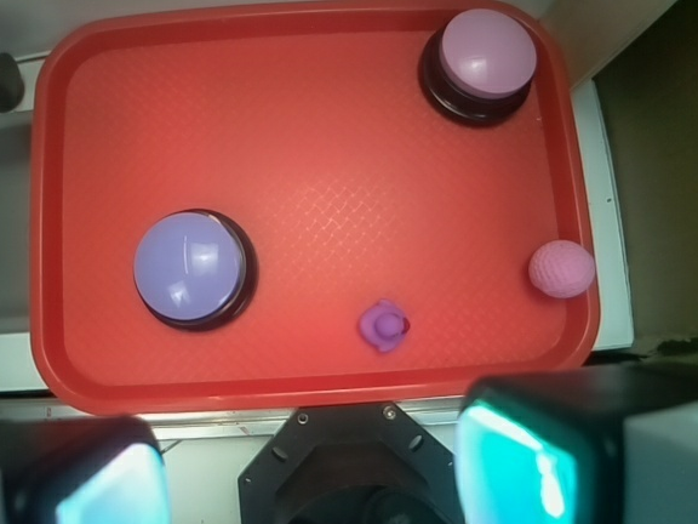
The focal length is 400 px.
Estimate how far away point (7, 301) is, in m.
0.285
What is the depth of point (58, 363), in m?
0.274
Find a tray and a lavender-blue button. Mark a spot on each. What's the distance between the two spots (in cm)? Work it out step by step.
Tray: at (312, 157), depth ≈ 29.6 cm
Lavender-blue button: at (189, 265), depth ≈ 24.9 cm
Gap in the image plane ≈ 11.3 cm
Depth gap = 29.6 − 24.9 = 4.7 cm
Total distance = √(gap in the image plane² + depth gap²) = √(11.3² + 4.7²) = 12.2 cm
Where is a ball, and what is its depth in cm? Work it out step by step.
Location: (562, 267)
Edges: (528, 269), (595, 269)
Apparent size = 595 − 528 = 67 px
Real size ≈ 4.2 cm
Distance from the camera = focal length × real size / apparent size = 400 × 4.2 / 67 = 25.1 cm
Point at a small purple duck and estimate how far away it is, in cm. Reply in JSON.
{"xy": [383, 324], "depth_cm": 26.4}
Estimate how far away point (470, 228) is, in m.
0.295
